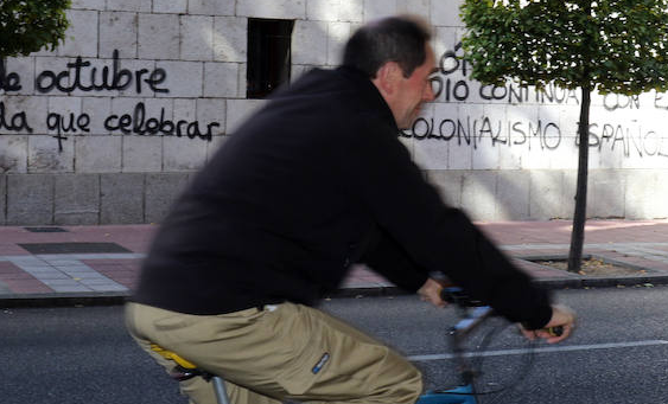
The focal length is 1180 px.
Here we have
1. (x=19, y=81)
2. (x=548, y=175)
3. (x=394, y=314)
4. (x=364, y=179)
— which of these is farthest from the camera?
(x=548, y=175)

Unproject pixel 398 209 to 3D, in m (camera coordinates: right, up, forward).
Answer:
(0.15, -0.02, 2.75)

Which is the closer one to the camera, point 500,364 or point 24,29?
point 500,364

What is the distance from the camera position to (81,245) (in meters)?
13.8

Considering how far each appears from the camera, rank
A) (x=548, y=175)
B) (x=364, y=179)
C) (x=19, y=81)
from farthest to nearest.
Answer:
(x=548, y=175) > (x=19, y=81) > (x=364, y=179)

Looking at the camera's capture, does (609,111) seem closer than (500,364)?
No

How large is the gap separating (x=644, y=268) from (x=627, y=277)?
2.94ft

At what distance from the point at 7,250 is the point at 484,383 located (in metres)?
10.8

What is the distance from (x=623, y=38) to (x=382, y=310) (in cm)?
433

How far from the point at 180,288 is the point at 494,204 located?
1597 cm

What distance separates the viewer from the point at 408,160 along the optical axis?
2792mm

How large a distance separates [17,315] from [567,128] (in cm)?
1144

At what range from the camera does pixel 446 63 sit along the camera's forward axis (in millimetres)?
18020

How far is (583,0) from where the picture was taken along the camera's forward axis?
41.1 ft

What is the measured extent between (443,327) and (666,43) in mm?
5193

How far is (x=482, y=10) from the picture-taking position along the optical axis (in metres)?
12.9

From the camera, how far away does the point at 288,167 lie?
2731 mm

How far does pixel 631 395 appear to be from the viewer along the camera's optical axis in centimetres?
703

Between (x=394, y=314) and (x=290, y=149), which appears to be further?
(x=394, y=314)

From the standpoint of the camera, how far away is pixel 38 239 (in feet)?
46.6

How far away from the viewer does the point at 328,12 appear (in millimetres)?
17188

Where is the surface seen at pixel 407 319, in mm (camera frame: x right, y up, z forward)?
(615, -983, 9847)

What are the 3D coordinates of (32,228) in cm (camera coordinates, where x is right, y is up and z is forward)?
(-393, -34, 1530)
